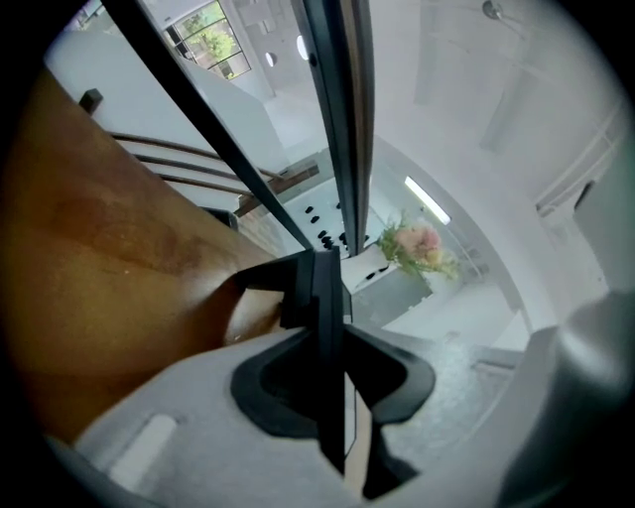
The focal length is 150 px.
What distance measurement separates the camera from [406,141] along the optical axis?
5.211ft

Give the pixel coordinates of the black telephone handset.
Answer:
(323,298)

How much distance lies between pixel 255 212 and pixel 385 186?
3141 millimetres

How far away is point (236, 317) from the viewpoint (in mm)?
129

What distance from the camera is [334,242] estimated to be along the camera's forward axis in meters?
3.60

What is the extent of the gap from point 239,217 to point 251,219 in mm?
492

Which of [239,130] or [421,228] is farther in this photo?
[239,130]

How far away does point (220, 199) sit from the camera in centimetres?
159.4

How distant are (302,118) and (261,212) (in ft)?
7.24

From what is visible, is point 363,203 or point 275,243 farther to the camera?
point 275,243

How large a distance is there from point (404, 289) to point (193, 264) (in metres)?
3.52

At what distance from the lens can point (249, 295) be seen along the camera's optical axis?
0.542 ft

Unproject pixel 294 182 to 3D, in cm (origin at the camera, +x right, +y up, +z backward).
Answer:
(-40.3, 95.8, -189.8)

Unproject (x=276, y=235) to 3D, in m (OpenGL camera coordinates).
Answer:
(-1.126, 0.404, -3.435)

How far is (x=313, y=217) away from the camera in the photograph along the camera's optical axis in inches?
150.57

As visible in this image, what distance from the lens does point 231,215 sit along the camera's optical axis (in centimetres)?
176.2

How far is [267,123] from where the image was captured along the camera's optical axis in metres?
1.25

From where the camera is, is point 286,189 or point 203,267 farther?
point 286,189
